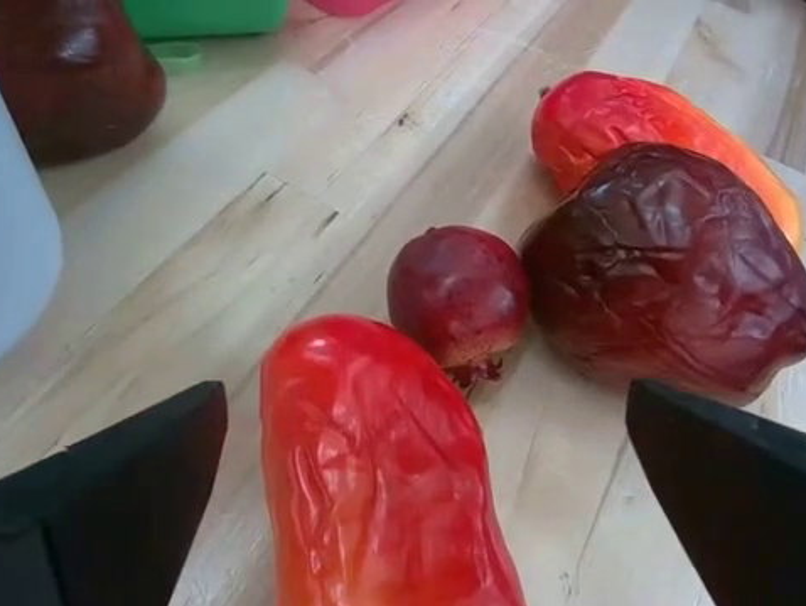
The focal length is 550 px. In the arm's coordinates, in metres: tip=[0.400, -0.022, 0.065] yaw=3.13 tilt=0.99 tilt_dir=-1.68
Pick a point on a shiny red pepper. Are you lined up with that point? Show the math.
Shiny red pepper: pixel (381, 473)
Spot straight below the gripper: (417, 441)
Error right in the image ≈ -0.008 m
Error up in the image ≈ -0.007 m
Image right, in the arm's axes = (cos(yaw), sin(yaw)) = (cos(3.13), sin(3.13)) = (-1.000, 0.012)
Image up, in the arm's axes = (-sin(yaw), cos(yaw)) = (-0.012, -1.000)
Move = error right * image right + error up * image up = -0.008 * (-1.000, 0.012) + (-0.007) * (-0.012, -1.000) = (0.008, 0.007) m
New position = tip + move = (0.400, -0.022) + (0.008, 0.007) = (0.408, -0.015) m
Length of the move = sqrt(0.008^2 + 0.007^2) = 0.011 m
Lined up (within 0.02 m)? 0.011 < 0.02, so yes
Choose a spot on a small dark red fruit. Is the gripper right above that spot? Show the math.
Small dark red fruit: pixel (461, 299)
Spot straight below the gripper: (417, 441)
Error right in the image ≈ 0.017 m
Error up in the image ≈ 0.052 m
Image right, in the arm's axes = (cos(yaw), sin(yaw)) = (cos(3.13), sin(3.13)) = (-1.000, 0.012)
Image up, in the arm's axes = (-sin(yaw), cos(yaw)) = (-0.012, -1.000)
Move = error right * image right + error up * image up = 0.017 * (-1.000, 0.012) + 0.052 * (-0.012, -1.000) = (-0.018, -0.052) m
New position = tip + move = (0.400, -0.022) + (-0.018, -0.052) = (0.382, -0.074) m
Length of the move = sqrt((-0.018)^2 + (-0.052)^2) = 0.055 m
Lined up (within 0.02 m)? 0.055 >= 0.02, so no
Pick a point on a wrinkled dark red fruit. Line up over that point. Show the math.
Wrinkled dark red fruit: pixel (668, 272)
Spot straight below the gripper: (417, 441)
Error right in the image ≈ 0.071 m
Error up in the image ≈ 0.050 m
Image right, in the arm's axes = (cos(yaw), sin(yaw)) = (cos(3.13), sin(3.13)) = (-1.000, 0.012)
Image up, in the arm's axes = (-sin(yaw), cos(yaw)) = (-0.012, -1.000)
Move = error right * image right + error up * image up = 0.071 * (-1.000, 0.012) + 0.050 * (-0.012, -1.000) = (-0.072, -0.049) m
New position = tip + move = (0.400, -0.022) + (-0.072, -0.049) = (0.328, -0.071) m
Length of the move = sqrt((-0.072)^2 + (-0.049)^2) = 0.087 m
Lined up before moving (within 0.02 m)? 0.087 >= 0.02, so no
